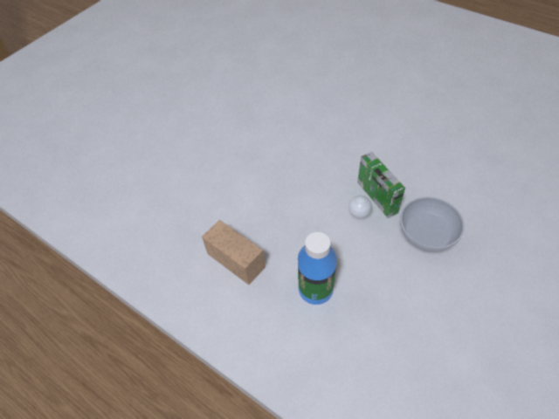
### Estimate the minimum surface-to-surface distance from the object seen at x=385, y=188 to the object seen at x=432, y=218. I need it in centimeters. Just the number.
0.9

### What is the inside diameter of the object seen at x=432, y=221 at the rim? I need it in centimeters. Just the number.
8.6

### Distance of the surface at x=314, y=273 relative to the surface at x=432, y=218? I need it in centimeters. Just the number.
24.5

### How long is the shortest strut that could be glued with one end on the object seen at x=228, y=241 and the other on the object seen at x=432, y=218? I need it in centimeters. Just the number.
20.5

